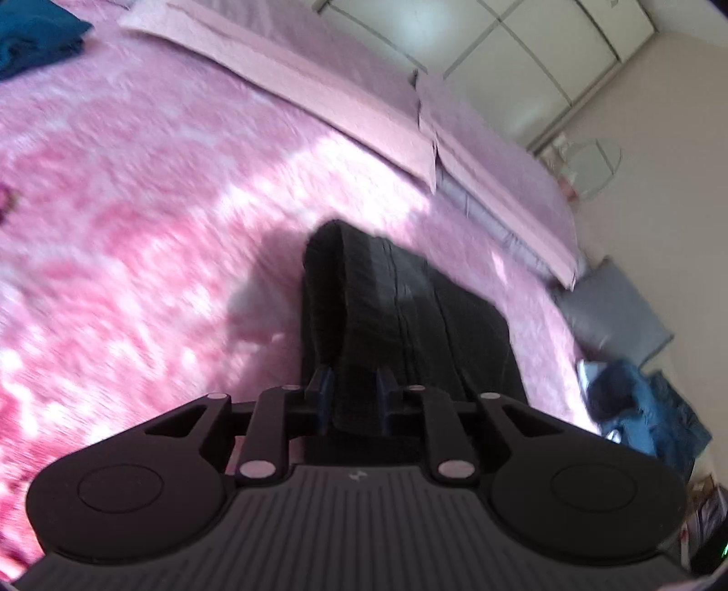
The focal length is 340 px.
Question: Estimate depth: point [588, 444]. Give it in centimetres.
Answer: Approximately 5.8 cm.

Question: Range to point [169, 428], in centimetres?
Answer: Approximately 7.4 cm.

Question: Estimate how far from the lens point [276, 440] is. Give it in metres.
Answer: Approximately 0.070 m.

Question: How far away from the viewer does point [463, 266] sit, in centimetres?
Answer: Approximately 62.0 cm.

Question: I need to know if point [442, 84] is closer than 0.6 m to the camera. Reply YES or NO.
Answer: NO.

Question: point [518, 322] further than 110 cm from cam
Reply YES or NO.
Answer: NO.

